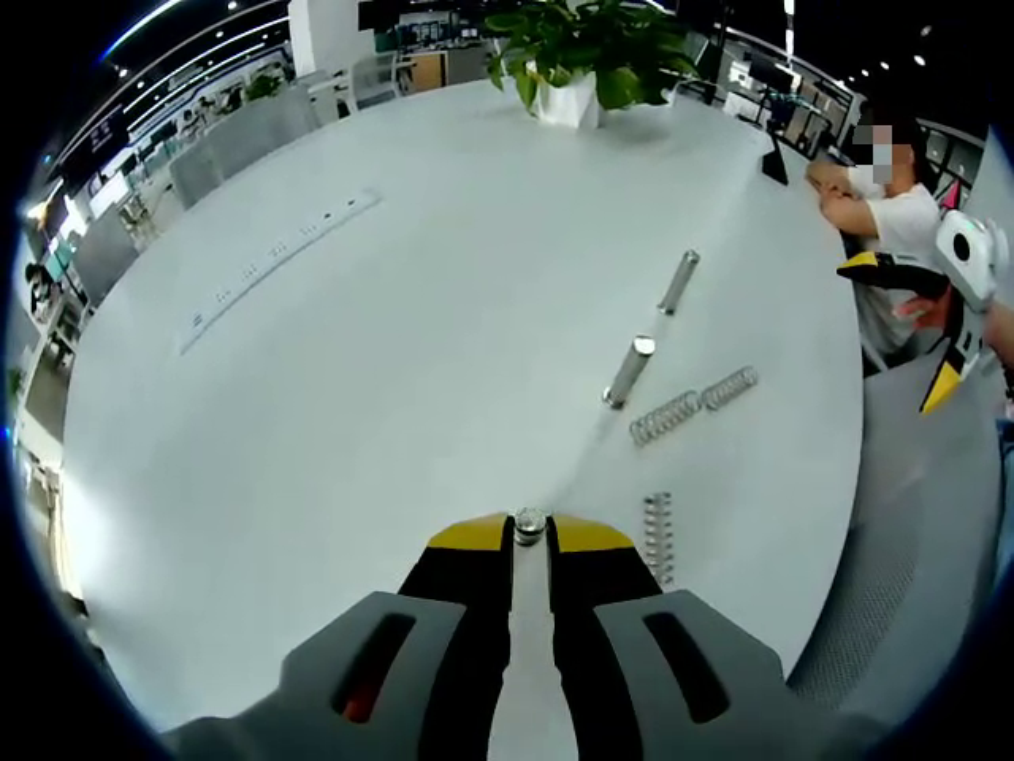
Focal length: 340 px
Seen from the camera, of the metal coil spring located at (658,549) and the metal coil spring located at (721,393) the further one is the metal coil spring located at (721,393).
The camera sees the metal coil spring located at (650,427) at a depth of 19.0 cm.
